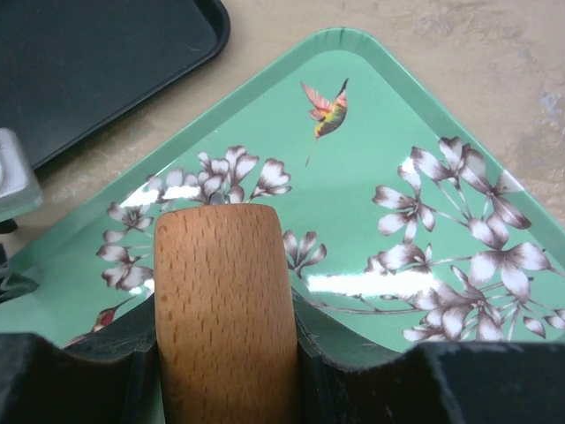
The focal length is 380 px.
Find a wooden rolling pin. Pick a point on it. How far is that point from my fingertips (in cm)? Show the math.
Where the fingertips would meet: pixel (229, 285), depth ~ 14.8 cm
Wooden rolling pin: pixel (223, 298), depth ~ 8.1 cm
Ahead = object depth - fingertip depth = 8.1 - 14.8 = -6.7 cm
Right of the fingertips ~ 0.0 cm
Down from the fingertips ~ -0.9 cm
Distance = sqrt(ahead**2 + right**2 + down**2) = sqrt((-6.7)**2 + 0.0**2 + (-0.9)**2) = 6.8 cm
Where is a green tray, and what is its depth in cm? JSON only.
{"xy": [434, 258], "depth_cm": 29.4}
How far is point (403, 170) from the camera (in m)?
0.31
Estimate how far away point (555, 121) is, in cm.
30.0
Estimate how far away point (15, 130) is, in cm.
37.1
